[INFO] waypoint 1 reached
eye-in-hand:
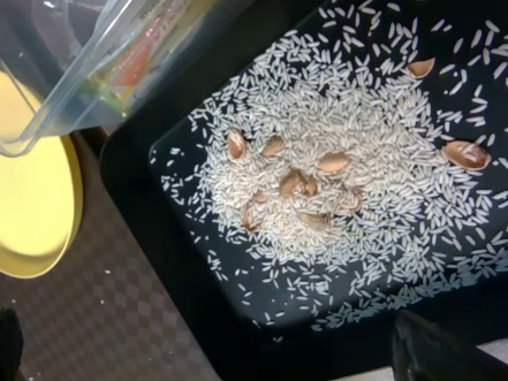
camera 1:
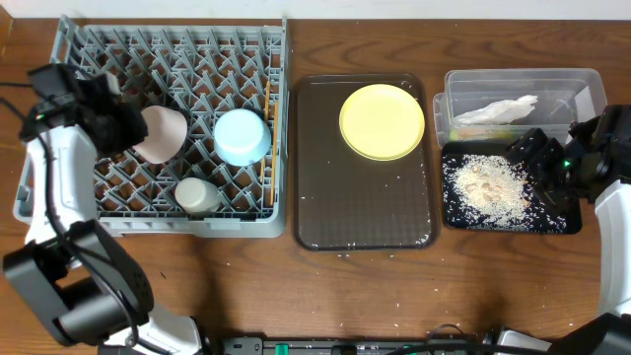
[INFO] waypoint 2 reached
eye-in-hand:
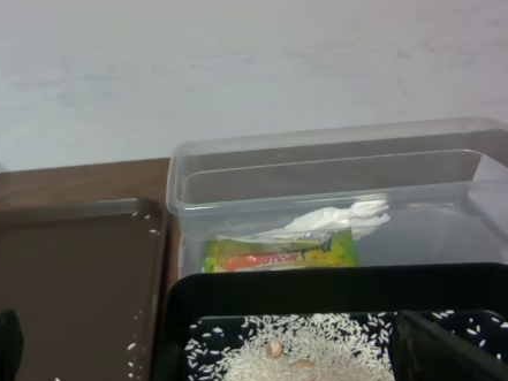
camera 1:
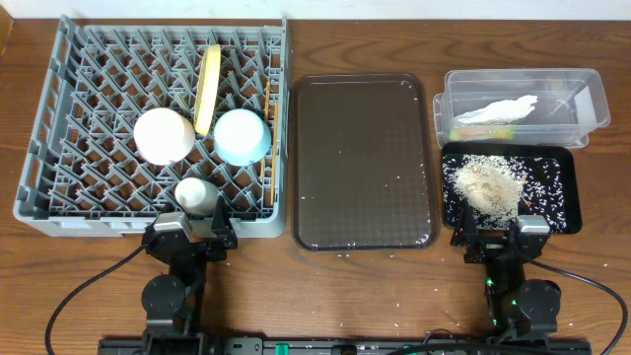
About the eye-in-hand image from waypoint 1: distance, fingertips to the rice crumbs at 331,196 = 14.6 centimetres
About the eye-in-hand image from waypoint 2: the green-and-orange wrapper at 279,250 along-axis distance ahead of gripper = 20.6 centimetres
